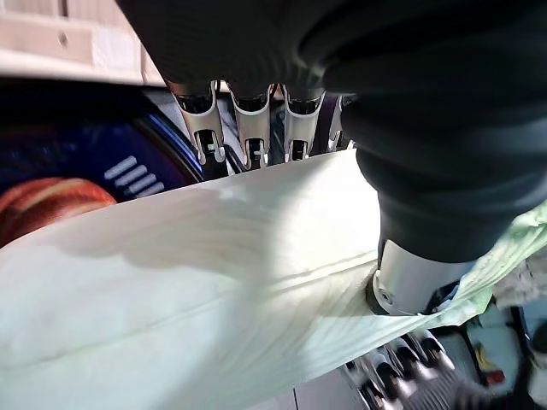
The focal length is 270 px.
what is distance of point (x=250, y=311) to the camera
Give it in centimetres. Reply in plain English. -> Seen from the camera, point (x=250, y=311) lies at a depth of 9.7 cm.
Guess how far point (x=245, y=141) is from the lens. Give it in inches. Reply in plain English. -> The estimated depth of point (x=245, y=141) from the camera is 6.3 in.
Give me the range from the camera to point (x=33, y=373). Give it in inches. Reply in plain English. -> From where the picture was taken, point (x=33, y=373) is about 3.0 in away.
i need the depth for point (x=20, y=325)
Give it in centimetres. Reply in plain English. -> Looking through the camera, point (x=20, y=325) is about 8.0 cm away.
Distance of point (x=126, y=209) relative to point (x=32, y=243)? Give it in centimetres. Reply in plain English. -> The Euclidean distance from point (x=32, y=243) to point (x=126, y=209) measures 3.3 cm.
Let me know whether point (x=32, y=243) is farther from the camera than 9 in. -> no
